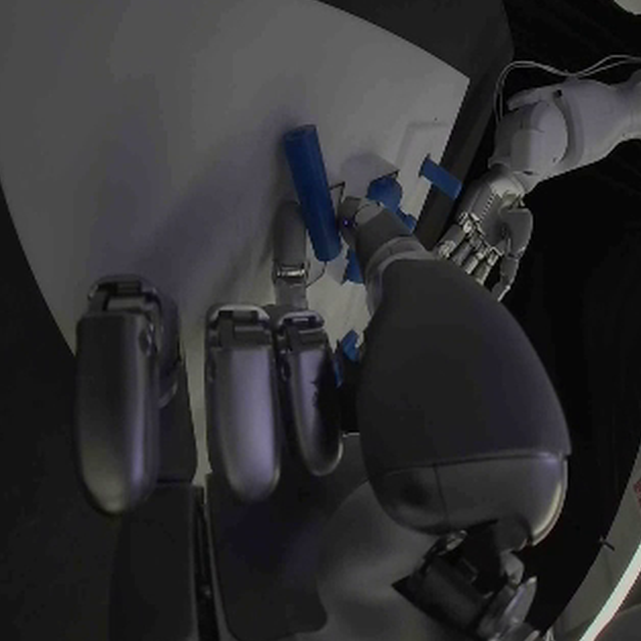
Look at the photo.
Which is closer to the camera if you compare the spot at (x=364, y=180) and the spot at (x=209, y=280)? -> the spot at (x=209, y=280)
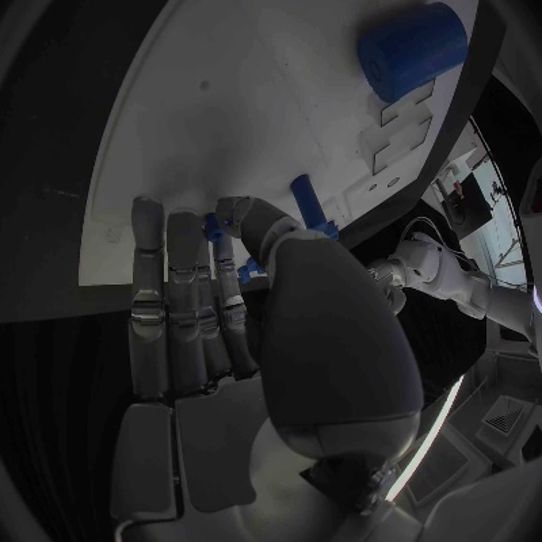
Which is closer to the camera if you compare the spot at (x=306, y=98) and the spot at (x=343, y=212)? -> the spot at (x=306, y=98)
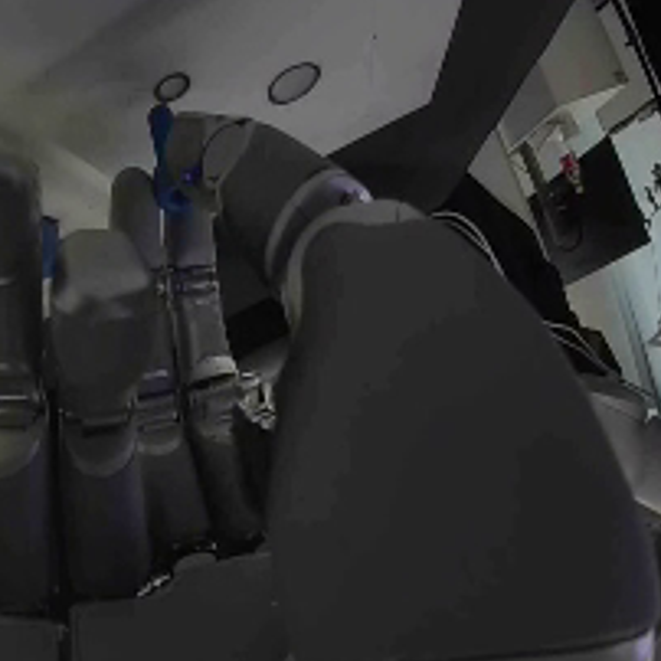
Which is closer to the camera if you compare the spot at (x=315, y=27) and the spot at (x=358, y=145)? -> the spot at (x=315, y=27)
